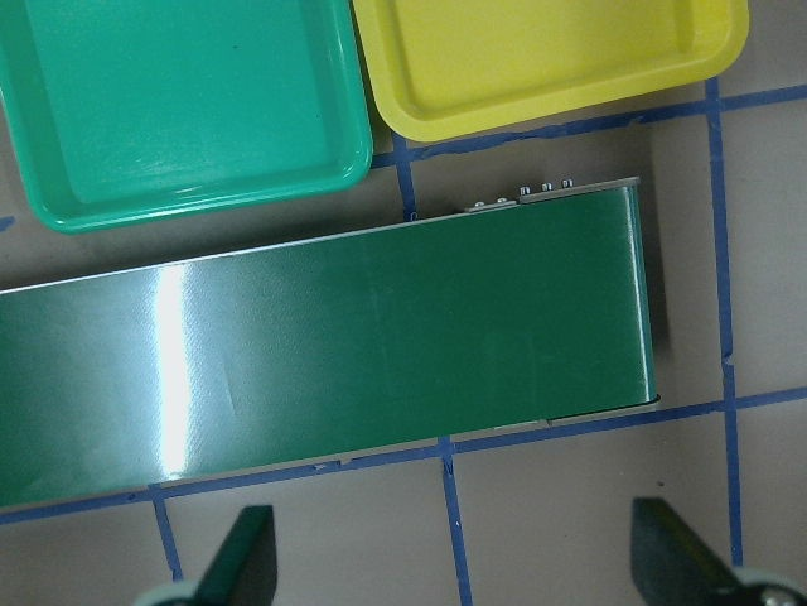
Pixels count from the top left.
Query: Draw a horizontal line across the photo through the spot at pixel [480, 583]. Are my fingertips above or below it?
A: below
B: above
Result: B
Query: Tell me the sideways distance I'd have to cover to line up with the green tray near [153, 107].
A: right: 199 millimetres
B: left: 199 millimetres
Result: B
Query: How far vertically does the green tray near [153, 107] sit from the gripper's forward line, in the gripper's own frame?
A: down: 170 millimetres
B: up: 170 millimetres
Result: B
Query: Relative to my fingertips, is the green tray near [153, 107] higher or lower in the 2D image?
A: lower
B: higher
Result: B
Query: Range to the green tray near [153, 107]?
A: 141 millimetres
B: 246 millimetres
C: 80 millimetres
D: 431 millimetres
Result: D
